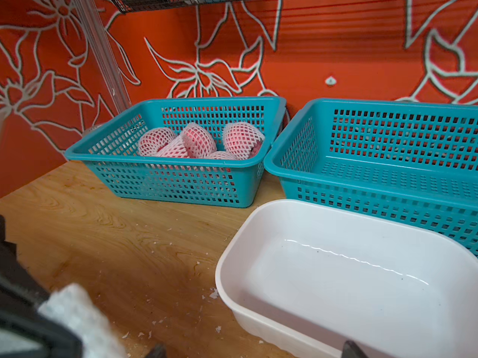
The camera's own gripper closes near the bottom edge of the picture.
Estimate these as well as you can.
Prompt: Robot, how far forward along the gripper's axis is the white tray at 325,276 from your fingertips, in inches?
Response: 7.6

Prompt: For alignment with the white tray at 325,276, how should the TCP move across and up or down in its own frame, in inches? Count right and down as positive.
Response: [3.4, 4.9]

